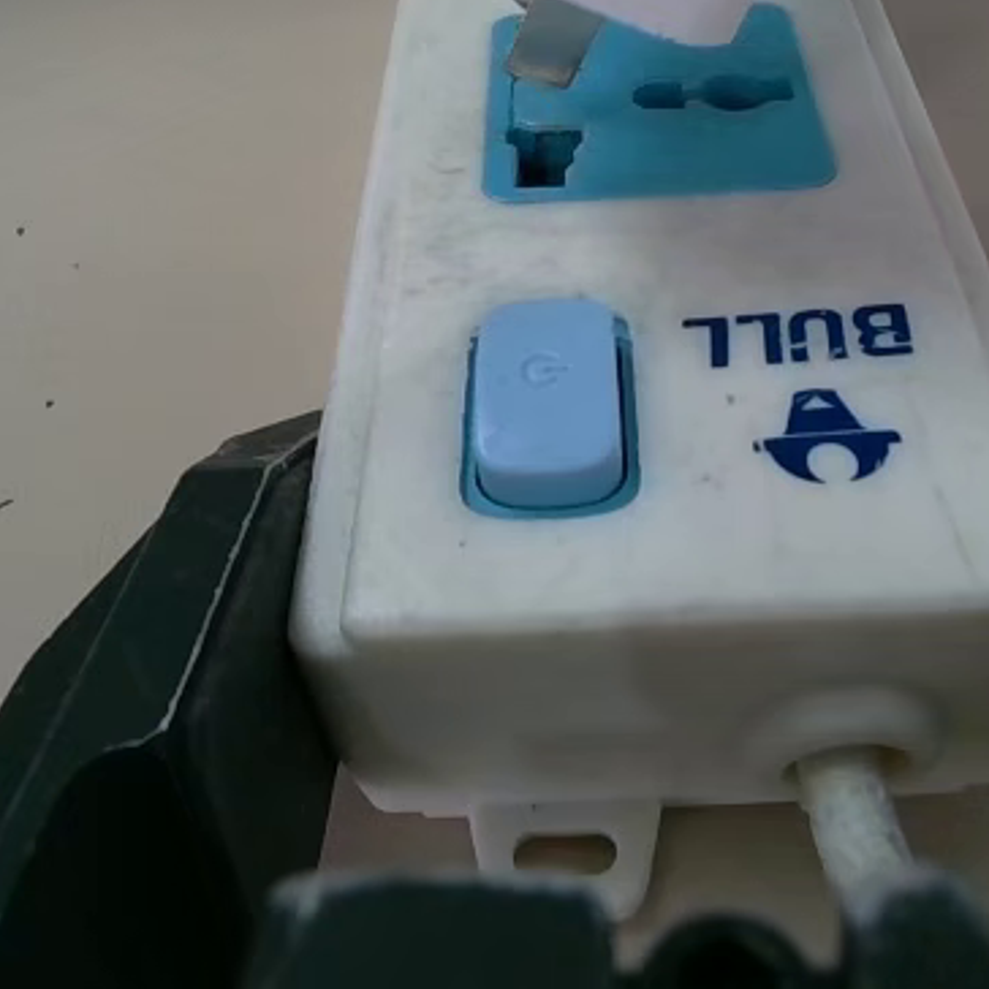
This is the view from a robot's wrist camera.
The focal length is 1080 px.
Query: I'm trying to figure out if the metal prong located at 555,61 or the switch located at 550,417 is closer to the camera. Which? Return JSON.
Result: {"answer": "switch"}
